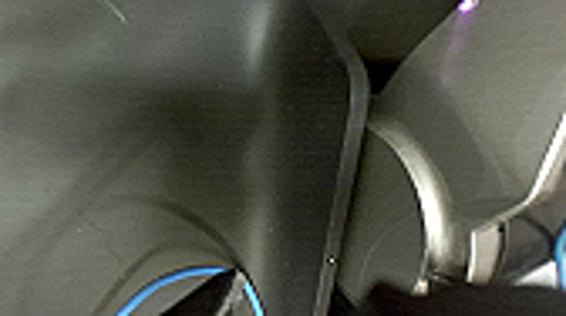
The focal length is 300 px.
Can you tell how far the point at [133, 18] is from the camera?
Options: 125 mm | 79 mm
125 mm
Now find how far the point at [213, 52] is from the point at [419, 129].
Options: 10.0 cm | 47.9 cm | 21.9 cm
10.0 cm
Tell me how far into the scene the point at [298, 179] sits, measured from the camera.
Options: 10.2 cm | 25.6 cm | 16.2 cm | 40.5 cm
16.2 cm
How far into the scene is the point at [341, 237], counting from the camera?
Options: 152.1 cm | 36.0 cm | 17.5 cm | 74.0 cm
17.5 cm
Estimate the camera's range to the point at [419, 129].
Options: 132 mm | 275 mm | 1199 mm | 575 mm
132 mm
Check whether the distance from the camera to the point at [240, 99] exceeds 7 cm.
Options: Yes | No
Yes
